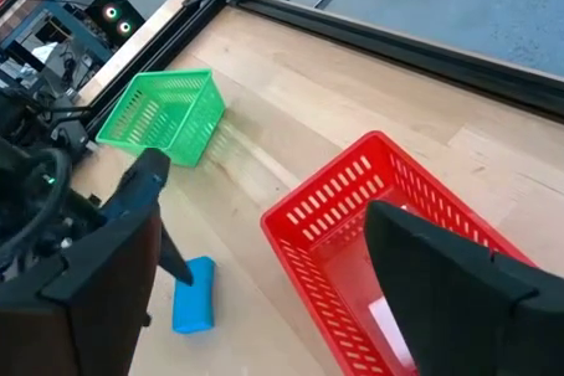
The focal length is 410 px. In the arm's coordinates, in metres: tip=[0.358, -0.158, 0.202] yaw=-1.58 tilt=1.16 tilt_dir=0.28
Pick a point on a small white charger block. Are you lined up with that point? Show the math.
Small white charger block: pixel (375, 308)
Where the gripper would land, going straight down: (440, 374)
Error right in the picture ≈ -0.022 m
Error up in the picture ≈ 0.036 m
Picture right, in the arm's axes = (cos(yaw), sin(yaw)) = (cos(-1.58), sin(-1.58)) = (-0.009, -1.000)
Picture up, in the arm's axes = (-sin(yaw), cos(yaw)) = (1.000, -0.009)
Move = error right * picture right + error up * picture up = -0.022 * (-0.009, -1.000) + 0.036 * (1.000, -0.009) = (0.036, 0.022) m
Target = tip + move = (0.358, -0.158) + (0.036, 0.022) = (0.394, -0.136) m
Distance to move = sqrt(0.036^2 + 0.022^2) = 0.042 m
Lined up (within 0.02 m)? 0.042 >= 0.02, so no
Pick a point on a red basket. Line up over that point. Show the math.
Red basket: pixel (312, 226)
Where the gripper would land, going straight down: (440, 374)
Error right in the picture ≈ -0.058 m
Error up in the picture ≈ 0.109 m
Picture right, in the arm's axes = (cos(yaw), sin(yaw)) = (cos(-1.58), sin(-1.58)) = (-0.009, -1.000)
Picture up, in the arm's axes = (-sin(yaw), cos(yaw)) = (1.000, -0.009)
Move = error right * picture right + error up * picture up = -0.058 * (-0.009, -1.000) + 0.109 * (1.000, -0.009) = (0.110, 0.057) m
Target = tip + move = (0.358, -0.158) + (0.110, 0.057) = (0.468, -0.101) m
Distance to move = sqrt(0.110^2 + 0.057^2) = 0.124 m
Lined up before the move (within 0.02 m)? 0.124 >= 0.02, so no
